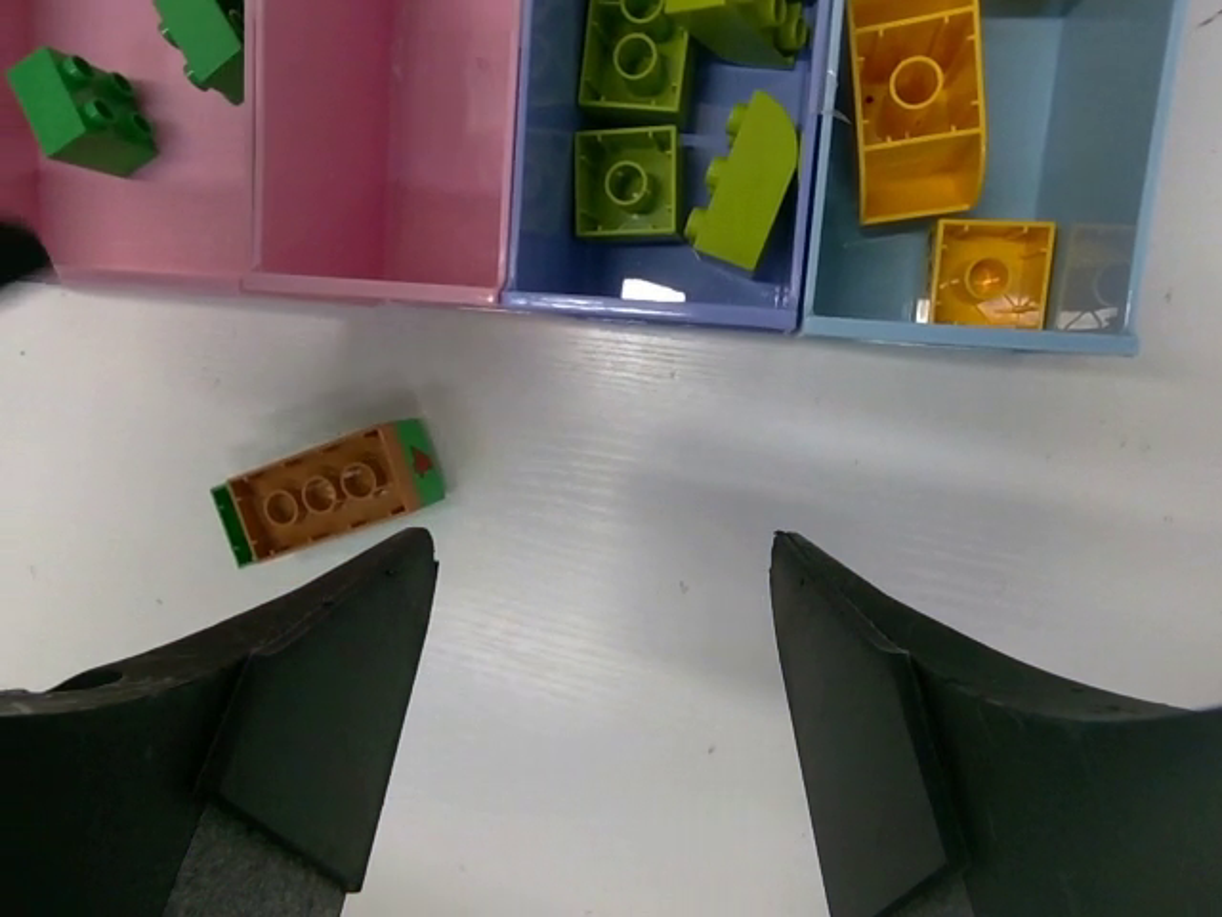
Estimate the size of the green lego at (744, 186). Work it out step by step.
Actual size ≈ 4.5 cm
Edges: (716, 257), (778, 105)
Size in the image = √((778 − 716)² + (257 − 105)²) = 164 px
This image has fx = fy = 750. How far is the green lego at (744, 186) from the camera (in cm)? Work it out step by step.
Depth = focal length × actual size / size in the image = 750 × 4.5 / 164 = 20.6 cm
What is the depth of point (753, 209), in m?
0.215
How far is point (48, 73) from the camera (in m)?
0.252
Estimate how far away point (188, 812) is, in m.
0.068
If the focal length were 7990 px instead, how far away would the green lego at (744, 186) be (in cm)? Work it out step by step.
Depth = focal length × actual size / size in the image = 7990 × 4.5 / 164 = 219.2 cm
